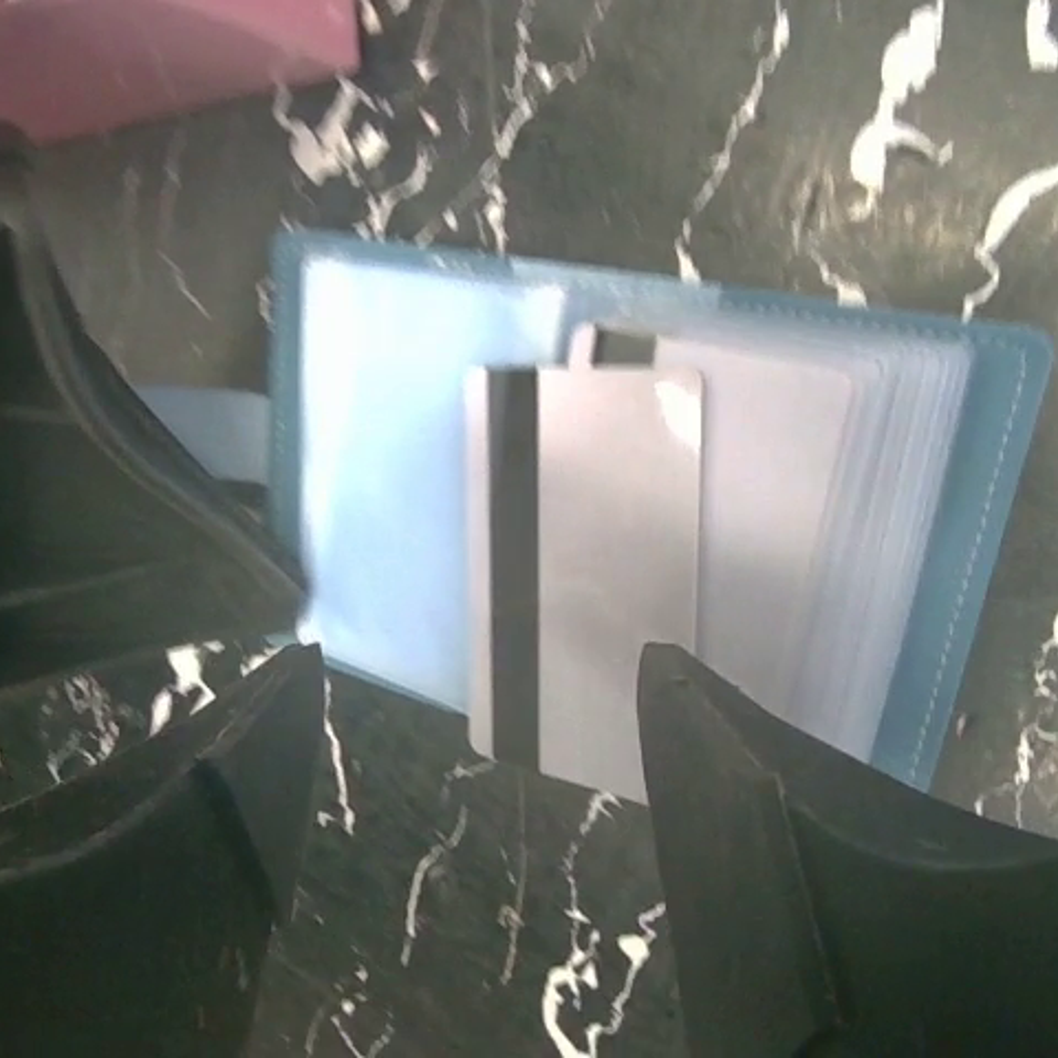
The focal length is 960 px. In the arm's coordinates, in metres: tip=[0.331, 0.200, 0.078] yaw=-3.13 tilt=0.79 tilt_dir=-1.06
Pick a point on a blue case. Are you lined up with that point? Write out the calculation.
Blue case: at (446, 309)
Going straight down, the gripper lands at: (585, 590)
Error right in the image ~ -0.033 m
Error up in the image ~ 0.056 m
Image right, in the arm's axes = (cos(yaw), sin(yaw)) = (cos(-3.13), sin(-3.13)) = (-1.000, -0.012)
Image up, in the arm's axes = (-sin(yaw), cos(yaw)) = (0.012, -1.000)
Move = error right * image right + error up * image up = -0.033 * (-1.000, -0.012) + 0.056 * (0.012, -1.000) = (0.034, -0.056) m
New position = tip + move = (0.331, 0.200) + (0.034, -0.056) = (0.365, 0.144) m
Distance to move = sqrt(0.034**2 + (-0.056)**2) = 0.066 m
Lined up (within 0.02 m)? 0.066 >= 0.02, so no
